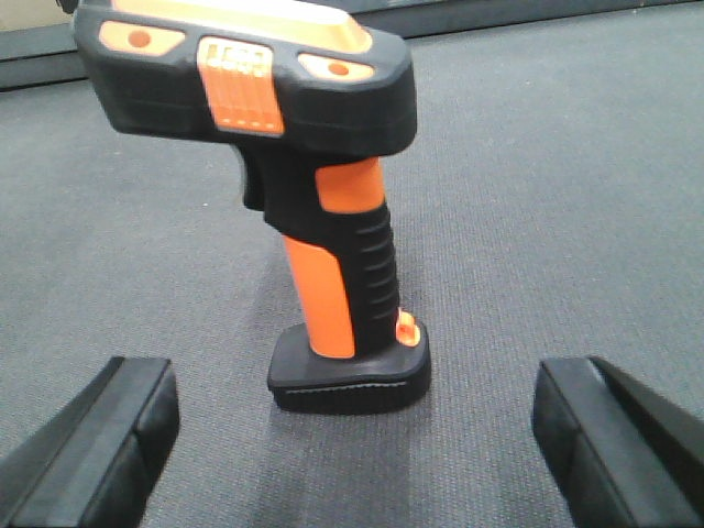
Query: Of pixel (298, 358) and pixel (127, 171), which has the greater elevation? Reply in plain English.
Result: Pixel (298, 358) is higher.
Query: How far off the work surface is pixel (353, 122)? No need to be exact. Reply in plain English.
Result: It's 147 mm up.
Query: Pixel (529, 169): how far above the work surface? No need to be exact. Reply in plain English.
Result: It's 0 mm up.
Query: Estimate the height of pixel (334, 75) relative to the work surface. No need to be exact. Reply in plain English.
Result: Its height is 160 mm.
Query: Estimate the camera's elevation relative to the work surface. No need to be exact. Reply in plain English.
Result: It's 214 mm up.
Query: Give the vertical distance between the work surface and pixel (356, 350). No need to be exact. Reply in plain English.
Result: Its height is 32 mm.
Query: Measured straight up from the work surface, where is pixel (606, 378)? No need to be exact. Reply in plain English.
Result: Its height is 135 mm.
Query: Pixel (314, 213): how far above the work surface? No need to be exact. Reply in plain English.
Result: It's 107 mm up.
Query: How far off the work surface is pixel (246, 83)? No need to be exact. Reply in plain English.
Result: It's 163 mm up.
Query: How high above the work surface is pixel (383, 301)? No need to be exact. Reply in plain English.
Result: It's 56 mm up.
